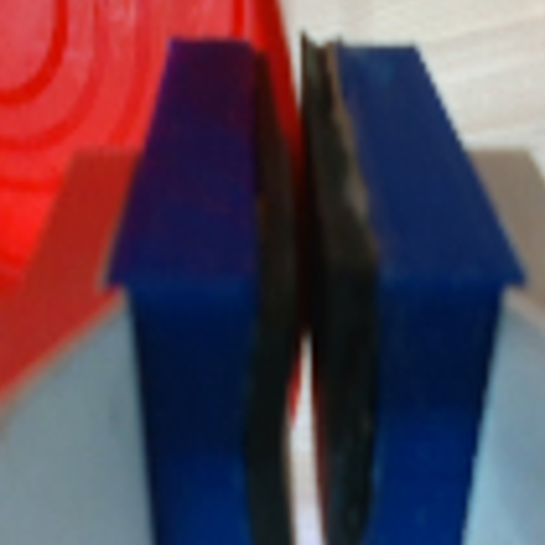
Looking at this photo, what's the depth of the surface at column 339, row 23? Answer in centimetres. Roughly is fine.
30 centimetres

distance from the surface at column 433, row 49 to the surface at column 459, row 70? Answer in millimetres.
15 millimetres

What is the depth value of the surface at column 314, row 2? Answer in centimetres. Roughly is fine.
29 centimetres

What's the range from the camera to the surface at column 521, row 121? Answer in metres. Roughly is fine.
0.31 metres

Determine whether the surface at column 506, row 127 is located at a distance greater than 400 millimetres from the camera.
no

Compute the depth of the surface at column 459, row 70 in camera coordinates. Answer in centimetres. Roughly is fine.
30 centimetres

